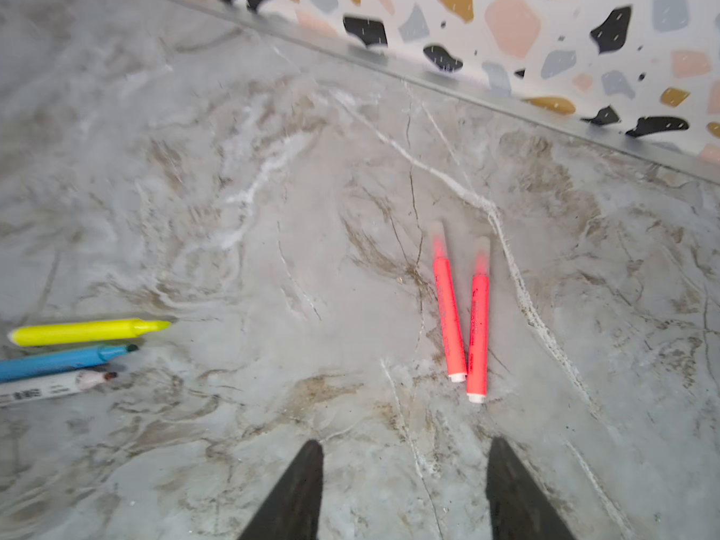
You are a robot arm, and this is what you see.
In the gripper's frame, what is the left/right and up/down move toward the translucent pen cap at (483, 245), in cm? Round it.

right 7 centimeters / down 5 centimeters

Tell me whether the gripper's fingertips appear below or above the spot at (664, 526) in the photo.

above

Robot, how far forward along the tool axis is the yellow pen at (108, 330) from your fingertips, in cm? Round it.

17 centimeters

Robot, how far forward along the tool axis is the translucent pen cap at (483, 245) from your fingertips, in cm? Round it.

24 centimeters

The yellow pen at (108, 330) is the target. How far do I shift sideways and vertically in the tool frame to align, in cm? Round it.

left 25 centimeters / down 10 centimeters

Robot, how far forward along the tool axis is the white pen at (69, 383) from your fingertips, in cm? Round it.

14 centimeters

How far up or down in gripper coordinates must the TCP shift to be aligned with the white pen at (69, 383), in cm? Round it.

down 12 centimeters

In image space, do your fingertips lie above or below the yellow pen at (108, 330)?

below

